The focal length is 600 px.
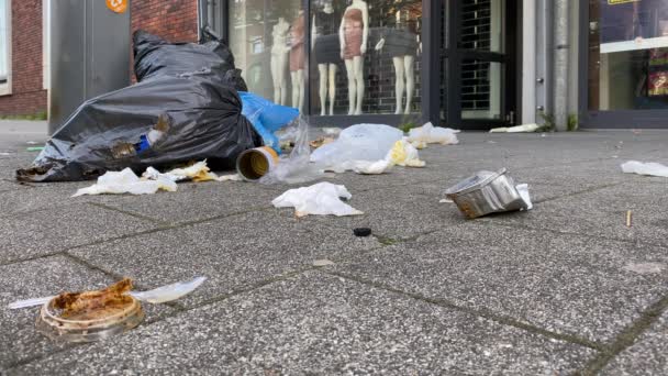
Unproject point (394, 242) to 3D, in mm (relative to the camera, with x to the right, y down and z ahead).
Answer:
(194, 173, 1902)

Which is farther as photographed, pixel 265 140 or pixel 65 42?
pixel 65 42

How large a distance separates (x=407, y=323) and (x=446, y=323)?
0.26ft

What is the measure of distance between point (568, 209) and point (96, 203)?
2016mm

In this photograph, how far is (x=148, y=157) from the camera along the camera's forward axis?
3350 millimetres

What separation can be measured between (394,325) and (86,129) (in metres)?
2.70

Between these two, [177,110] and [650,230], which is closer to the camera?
[650,230]

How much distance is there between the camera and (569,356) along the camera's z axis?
41.1 inches

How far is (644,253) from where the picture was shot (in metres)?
1.71

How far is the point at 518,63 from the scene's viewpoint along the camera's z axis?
891 cm

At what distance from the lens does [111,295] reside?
4.22 ft

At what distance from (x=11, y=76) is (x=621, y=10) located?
15.8m

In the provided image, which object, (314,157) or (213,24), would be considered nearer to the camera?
(314,157)

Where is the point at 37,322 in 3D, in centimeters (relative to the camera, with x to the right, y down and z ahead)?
(-60, 27, 121)

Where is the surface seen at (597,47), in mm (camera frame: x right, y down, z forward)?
(3336, -1776, 7570)

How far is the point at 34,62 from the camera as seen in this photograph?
51.5ft

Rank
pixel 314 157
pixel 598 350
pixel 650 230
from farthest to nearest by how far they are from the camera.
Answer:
pixel 314 157, pixel 650 230, pixel 598 350

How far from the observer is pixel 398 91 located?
27.0 feet

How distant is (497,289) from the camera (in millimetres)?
1404

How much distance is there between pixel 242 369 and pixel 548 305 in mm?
684

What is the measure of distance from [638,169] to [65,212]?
3.00 m

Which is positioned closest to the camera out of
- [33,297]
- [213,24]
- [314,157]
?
[33,297]

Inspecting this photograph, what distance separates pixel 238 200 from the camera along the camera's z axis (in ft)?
8.95
